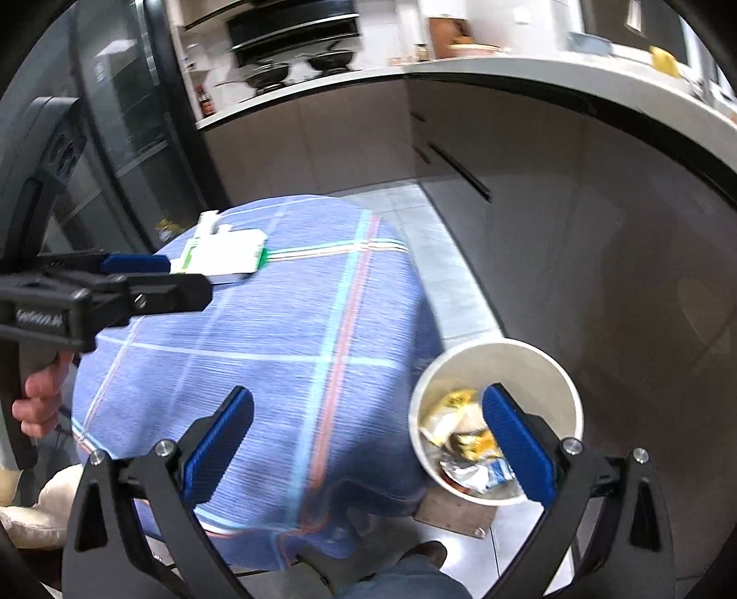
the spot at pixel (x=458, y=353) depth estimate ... 0.321 m.
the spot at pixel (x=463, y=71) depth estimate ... 0.567 m.
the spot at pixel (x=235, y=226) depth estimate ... 0.454 m.
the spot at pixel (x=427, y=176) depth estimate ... 1.413 m.
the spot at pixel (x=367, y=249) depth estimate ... 0.324 m.
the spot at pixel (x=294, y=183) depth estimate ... 1.635 m.
